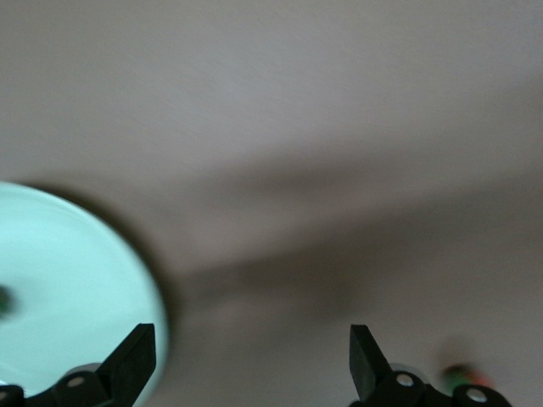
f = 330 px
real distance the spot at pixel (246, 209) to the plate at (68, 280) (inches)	5.7
